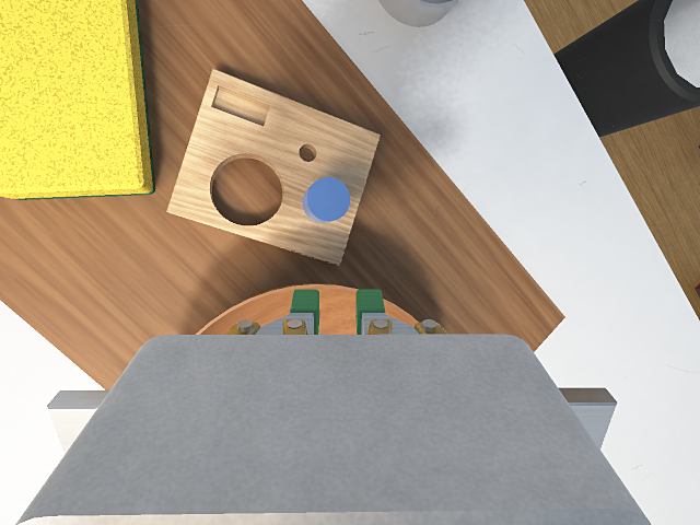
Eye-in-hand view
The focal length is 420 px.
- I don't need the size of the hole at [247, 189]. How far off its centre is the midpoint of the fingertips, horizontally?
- ~6.2 cm
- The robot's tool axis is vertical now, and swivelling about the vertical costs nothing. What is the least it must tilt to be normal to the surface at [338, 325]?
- ~38 deg
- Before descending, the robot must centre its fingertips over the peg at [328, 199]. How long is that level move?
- ~4.7 cm
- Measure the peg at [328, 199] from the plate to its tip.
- ~2.1 cm
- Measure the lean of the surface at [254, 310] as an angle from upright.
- ~33 deg
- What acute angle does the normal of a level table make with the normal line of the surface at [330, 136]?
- ~0 deg
